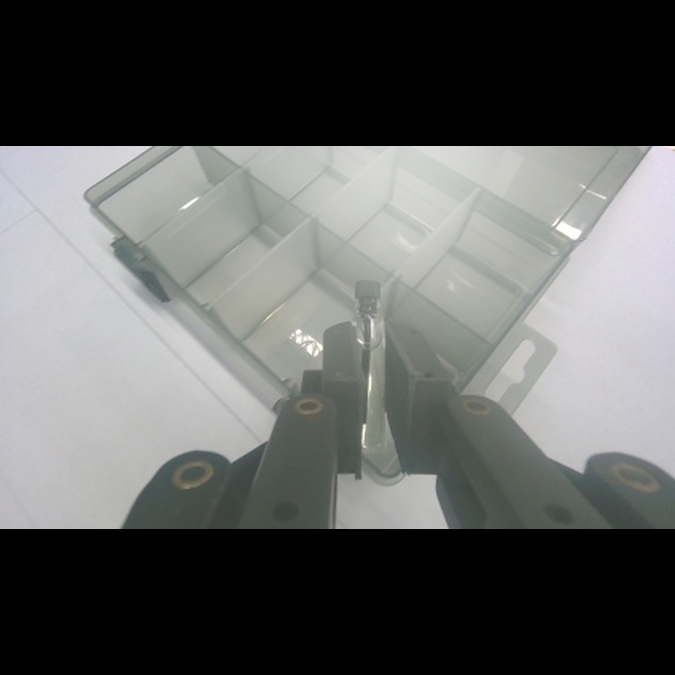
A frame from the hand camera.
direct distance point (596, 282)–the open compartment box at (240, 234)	20.1 centimetres
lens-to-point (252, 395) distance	17.0 centimetres
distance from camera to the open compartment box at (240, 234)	20.1 centimetres
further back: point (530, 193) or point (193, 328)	point (530, 193)
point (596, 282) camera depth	18.9 centimetres
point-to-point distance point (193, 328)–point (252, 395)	5.1 centimetres
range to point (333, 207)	16.7 centimetres
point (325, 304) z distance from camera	18.7 centimetres
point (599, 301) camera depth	18.4 centimetres
